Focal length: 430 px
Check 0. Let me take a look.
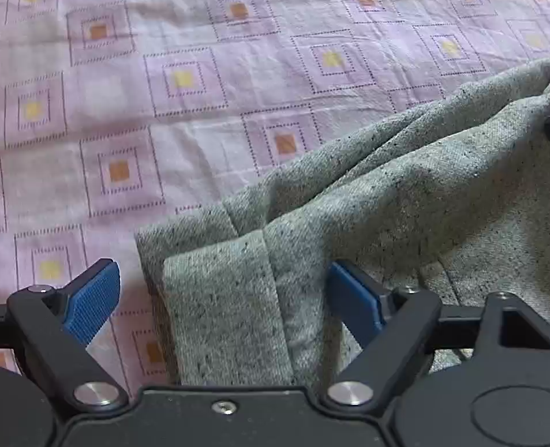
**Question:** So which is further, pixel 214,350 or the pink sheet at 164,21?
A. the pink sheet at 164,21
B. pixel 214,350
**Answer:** A. the pink sheet at 164,21

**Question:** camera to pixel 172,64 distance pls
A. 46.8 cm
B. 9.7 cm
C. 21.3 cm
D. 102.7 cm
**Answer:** C. 21.3 cm

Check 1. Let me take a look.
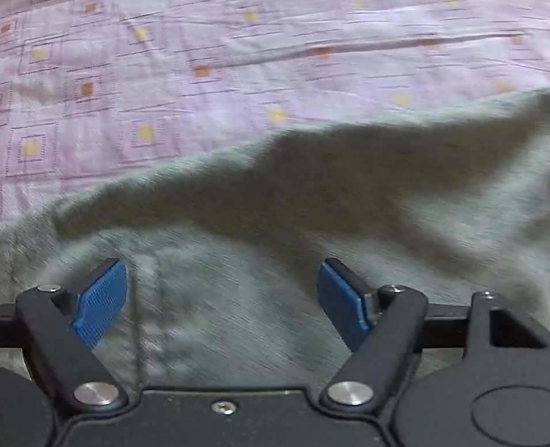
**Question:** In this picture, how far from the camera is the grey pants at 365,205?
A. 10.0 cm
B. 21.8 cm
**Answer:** B. 21.8 cm

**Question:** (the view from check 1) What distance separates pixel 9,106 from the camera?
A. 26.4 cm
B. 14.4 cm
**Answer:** A. 26.4 cm

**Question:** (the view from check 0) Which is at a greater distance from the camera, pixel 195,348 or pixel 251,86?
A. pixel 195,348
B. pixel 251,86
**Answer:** B. pixel 251,86

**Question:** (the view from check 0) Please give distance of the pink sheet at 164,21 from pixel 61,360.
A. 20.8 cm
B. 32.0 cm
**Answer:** A. 20.8 cm

